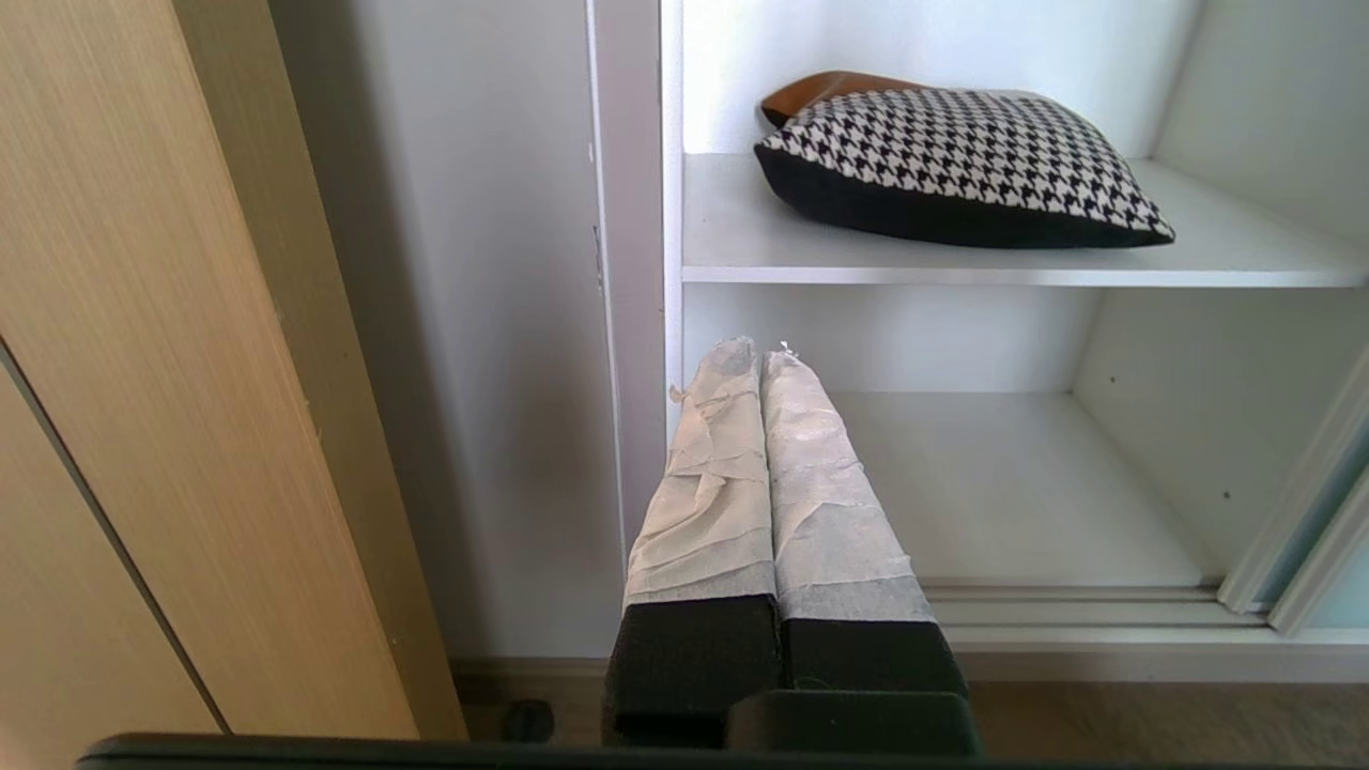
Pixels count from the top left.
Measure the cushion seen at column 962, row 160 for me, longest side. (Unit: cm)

38.9 cm

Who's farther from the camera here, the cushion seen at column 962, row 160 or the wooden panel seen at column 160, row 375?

The cushion

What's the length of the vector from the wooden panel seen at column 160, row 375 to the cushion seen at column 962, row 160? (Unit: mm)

691 mm

